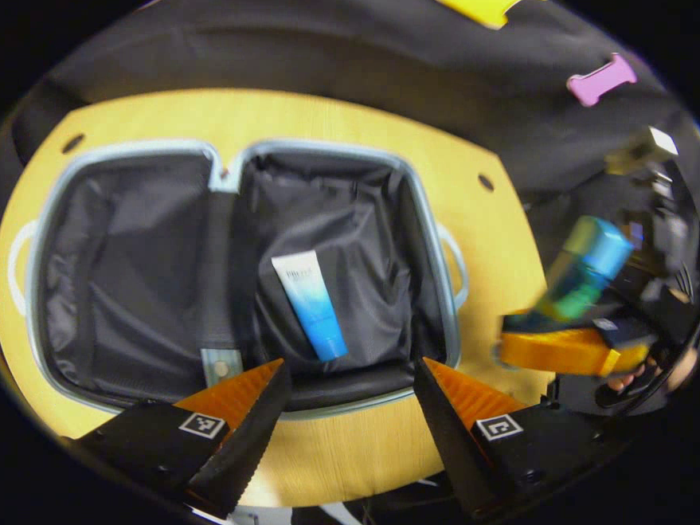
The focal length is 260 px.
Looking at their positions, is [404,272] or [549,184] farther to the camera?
[549,184]

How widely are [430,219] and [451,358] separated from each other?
200 millimetres

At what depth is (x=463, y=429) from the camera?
0.224ft

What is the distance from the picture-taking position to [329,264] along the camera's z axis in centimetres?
29.9

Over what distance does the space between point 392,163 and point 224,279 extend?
0.267m

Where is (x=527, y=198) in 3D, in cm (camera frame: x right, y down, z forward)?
(63.2, -25.8, 71.5)

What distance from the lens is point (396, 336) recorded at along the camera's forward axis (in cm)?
30.5

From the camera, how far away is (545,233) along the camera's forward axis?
2.468ft

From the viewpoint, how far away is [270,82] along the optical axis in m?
0.333

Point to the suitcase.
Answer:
(115, 385)

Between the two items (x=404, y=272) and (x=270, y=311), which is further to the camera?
(x=404, y=272)

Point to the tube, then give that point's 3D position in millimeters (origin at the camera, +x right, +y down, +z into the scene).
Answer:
(312, 305), at (-40, 52, 263)

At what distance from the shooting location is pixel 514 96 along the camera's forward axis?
0.350m

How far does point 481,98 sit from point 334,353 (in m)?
0.604

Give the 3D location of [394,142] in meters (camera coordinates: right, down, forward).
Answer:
(0.085, -0.268, 0.440)

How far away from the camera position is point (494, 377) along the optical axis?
368 millimetres

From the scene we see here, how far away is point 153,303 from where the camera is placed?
0.633 ft

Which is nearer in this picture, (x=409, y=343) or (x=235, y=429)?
(x=235, y=429)

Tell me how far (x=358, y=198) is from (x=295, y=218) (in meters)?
0.098
